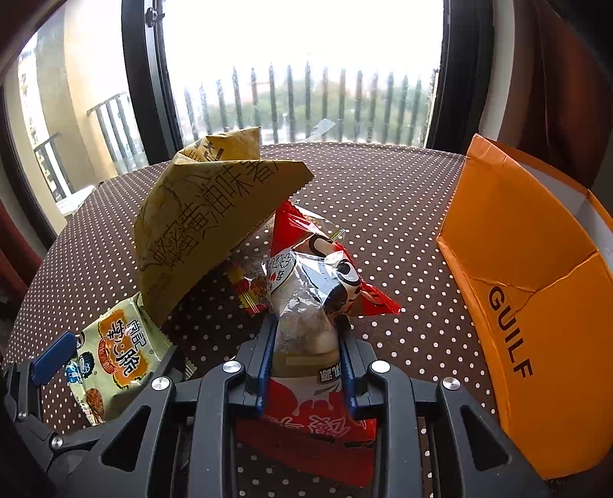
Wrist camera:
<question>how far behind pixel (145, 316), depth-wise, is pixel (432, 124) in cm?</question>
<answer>36.7cm.</answer>
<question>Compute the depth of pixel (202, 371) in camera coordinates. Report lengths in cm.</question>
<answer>13.0cm.</answer>
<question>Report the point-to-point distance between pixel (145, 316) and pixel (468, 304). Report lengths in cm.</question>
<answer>24.0cm.</answer>
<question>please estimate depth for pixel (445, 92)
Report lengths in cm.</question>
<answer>40.3cm.</answer>
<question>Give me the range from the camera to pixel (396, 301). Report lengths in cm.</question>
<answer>16.5cm.</answer>
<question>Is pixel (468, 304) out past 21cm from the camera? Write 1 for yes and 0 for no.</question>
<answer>0</answer>
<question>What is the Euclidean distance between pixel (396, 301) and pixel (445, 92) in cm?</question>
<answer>59.7cm.</answer>
